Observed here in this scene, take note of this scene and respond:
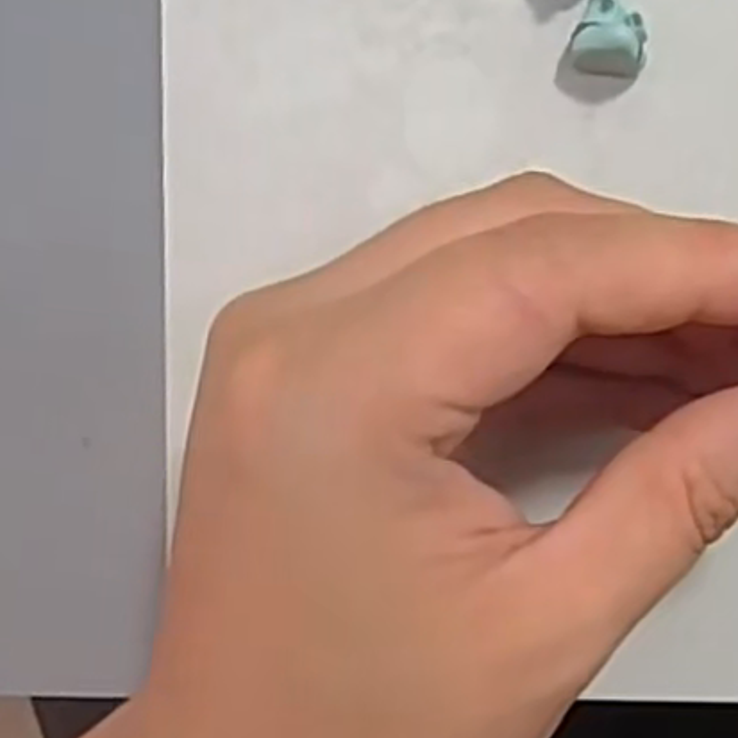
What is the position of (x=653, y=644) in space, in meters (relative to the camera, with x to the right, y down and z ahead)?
(0.048, 0.046, 0.194)

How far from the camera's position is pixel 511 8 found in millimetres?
190

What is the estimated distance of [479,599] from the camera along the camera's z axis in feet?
0.473

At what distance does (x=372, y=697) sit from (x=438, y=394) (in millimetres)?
38

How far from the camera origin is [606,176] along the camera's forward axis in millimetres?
191

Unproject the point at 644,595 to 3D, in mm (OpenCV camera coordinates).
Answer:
(36, 29, 149)

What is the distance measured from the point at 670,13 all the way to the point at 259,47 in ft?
0.219

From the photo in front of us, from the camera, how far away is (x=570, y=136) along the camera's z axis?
7.52 inches

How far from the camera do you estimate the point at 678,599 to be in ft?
0.637

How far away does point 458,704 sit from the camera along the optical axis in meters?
0.144

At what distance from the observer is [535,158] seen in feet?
0.632

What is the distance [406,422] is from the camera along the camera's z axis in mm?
136

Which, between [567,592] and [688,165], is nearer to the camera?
[567,592]

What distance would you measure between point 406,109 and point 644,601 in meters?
0.089

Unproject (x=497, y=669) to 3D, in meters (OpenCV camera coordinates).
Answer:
(0.016, 0.037, 0.145)

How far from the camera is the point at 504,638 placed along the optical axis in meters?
0.145

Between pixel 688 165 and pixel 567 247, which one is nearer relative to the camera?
pixel 567 247

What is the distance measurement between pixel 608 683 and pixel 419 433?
0.257ft

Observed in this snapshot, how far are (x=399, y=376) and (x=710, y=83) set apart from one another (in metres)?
0.089
